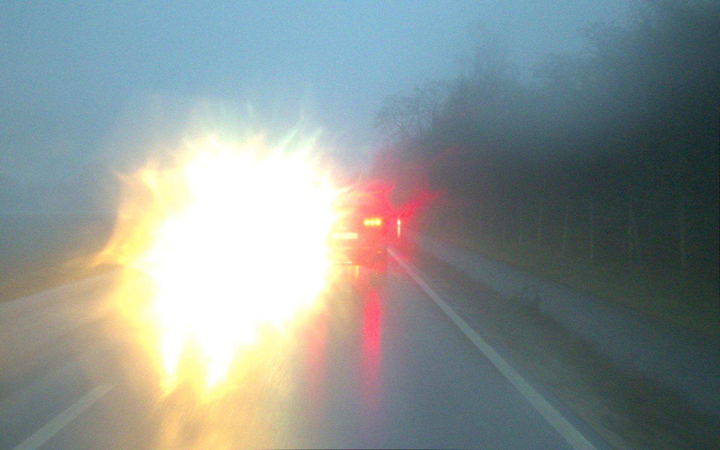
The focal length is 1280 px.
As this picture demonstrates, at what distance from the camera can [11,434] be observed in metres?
8.06

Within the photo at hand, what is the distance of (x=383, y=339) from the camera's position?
24.7m

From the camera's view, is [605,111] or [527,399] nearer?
[527,399]

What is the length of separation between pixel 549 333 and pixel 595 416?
6.26 metres

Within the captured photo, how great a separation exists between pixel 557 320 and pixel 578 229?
23.5 metres

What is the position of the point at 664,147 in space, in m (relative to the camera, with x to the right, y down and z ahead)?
(7.53, -1.78, 31.55)

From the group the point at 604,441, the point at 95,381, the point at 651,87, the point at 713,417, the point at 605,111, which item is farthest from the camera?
the point at 605,111

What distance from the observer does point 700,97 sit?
26466 millimetres

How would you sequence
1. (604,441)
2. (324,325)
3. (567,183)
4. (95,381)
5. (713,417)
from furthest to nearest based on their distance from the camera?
(567,183), (324,325), (95,381), (713,417), (604,441)

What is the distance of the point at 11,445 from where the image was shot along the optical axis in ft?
25.5

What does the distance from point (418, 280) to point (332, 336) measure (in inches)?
78.3

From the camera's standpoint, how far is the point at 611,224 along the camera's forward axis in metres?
36.0

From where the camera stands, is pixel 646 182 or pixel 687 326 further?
pixel 646 182

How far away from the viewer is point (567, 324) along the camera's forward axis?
1622 cm

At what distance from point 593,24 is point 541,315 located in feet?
93.6

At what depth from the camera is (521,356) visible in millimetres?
13379

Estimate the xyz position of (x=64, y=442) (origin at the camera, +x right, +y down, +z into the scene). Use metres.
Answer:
(-1.89, 1.42, 8.27)

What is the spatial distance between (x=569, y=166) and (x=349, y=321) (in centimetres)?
1735

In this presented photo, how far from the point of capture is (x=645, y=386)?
10.6 meters

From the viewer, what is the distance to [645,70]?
31.8m

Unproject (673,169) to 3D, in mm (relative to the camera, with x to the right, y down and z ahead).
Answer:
(8007, -1288, 32558)

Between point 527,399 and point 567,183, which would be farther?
point 567,183

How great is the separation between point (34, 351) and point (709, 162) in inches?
707
